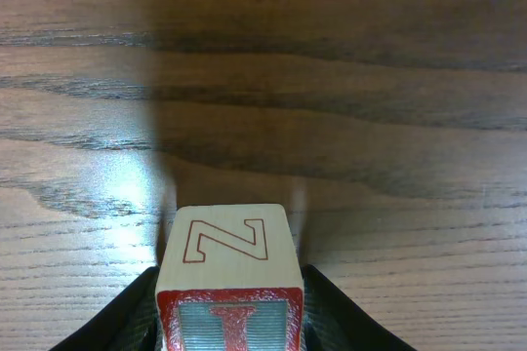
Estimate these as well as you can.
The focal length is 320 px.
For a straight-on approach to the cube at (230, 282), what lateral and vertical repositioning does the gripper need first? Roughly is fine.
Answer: Move 0 cm to the right and 2 cm up.
